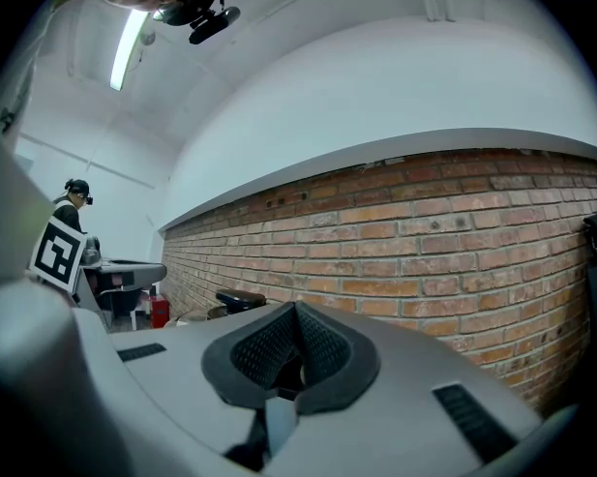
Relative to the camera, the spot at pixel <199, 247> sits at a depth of 104.4 centimeters.
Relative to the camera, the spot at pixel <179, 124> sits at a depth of 168.9 centimeters.
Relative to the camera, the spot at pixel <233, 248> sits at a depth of 78.7 centimeters.
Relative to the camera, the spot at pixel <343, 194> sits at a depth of 50.7 centimeters.
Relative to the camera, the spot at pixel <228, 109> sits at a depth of 110.2 centimeters.
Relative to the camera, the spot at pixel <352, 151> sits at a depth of 38.8 centimeters.
